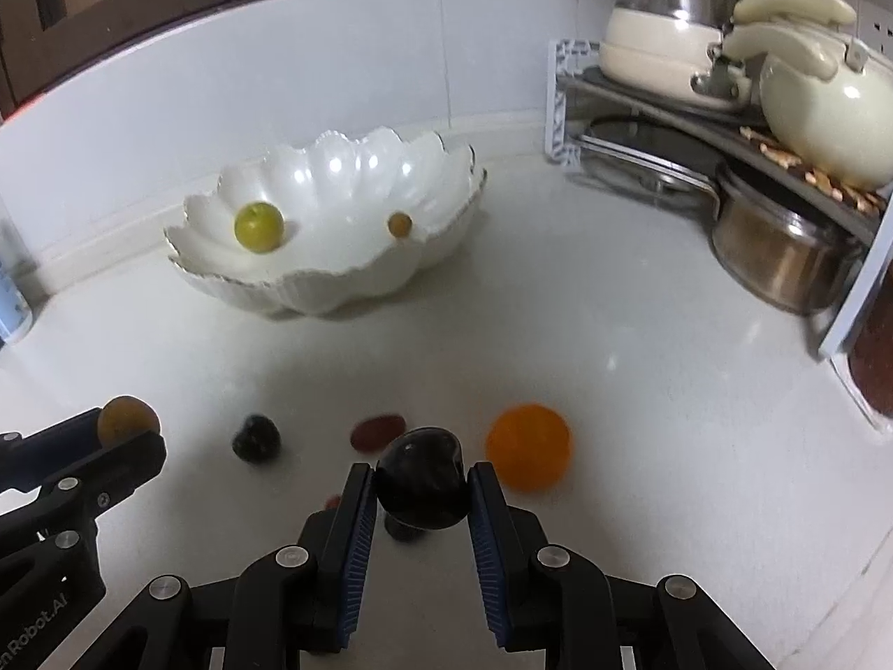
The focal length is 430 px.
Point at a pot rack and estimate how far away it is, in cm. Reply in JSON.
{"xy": [572, 59], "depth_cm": 38.7}
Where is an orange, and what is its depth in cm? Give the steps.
Pixel: (529, 445)
Endpoints: (508, 409), (553, 485)
Size in the image = √((553 − 508)² + (485 − 409)²) = 88 px
Actual size ≈ 4.5 cm
Depth = focal length × actual size ÷ size in the image = 430 × 4.5 ÷ 88 = 22.0 cm
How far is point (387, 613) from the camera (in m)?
0.18
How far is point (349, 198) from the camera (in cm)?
44.3
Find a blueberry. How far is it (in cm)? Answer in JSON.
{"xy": [258, 441], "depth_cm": 23.1}
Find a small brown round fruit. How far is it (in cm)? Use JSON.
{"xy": [126, 416], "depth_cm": 13.4}
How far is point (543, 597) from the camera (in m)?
0.07
